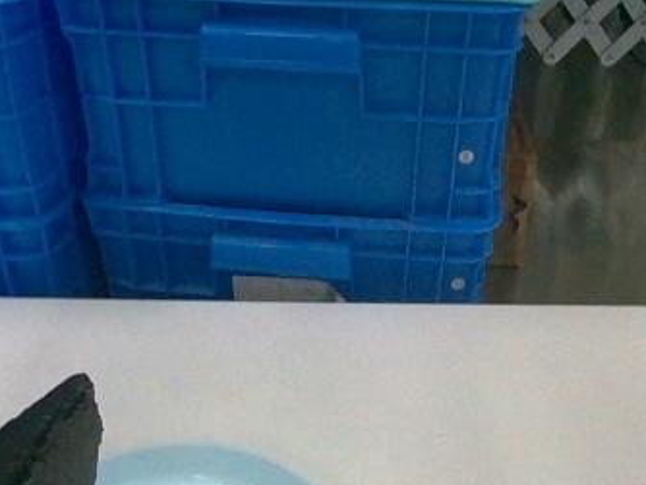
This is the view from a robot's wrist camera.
I want to know how far pixel 273,331 is from the camera.
[A] 0.325 meters
[B] 0.533 meters
Answer: [B] 0.533 meters
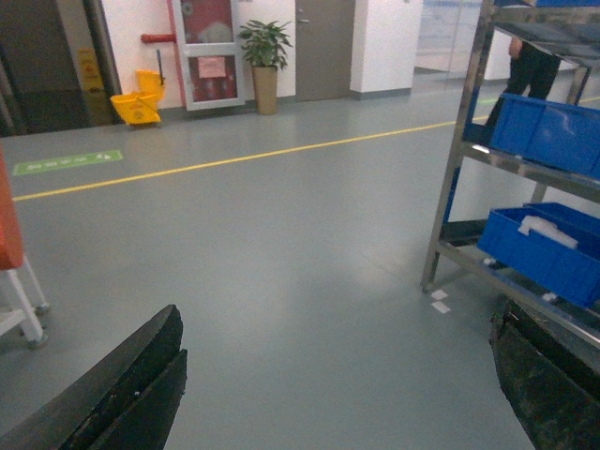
I want to know how far pixel 87,433 is from the camera.
[A] 0.064 meters
[B] 0.035 meters
[C] 0.118 meters
Answer: [A] 0.064 meters
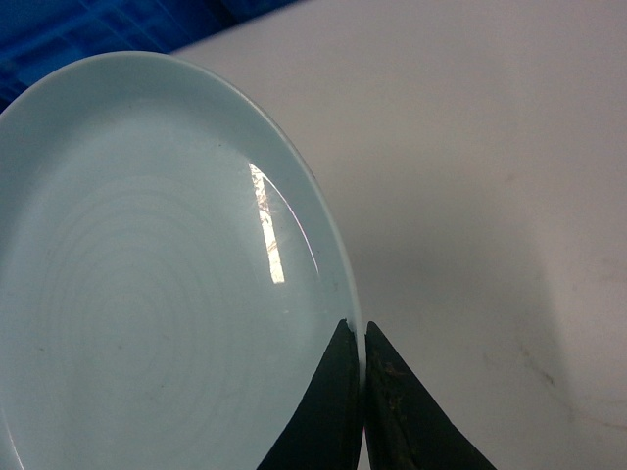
I want to know how far pixel 495,402 is from the camera.
[A] 0.112 meters
[B] 0.179 meters
Answer: [B] 0.179 meters
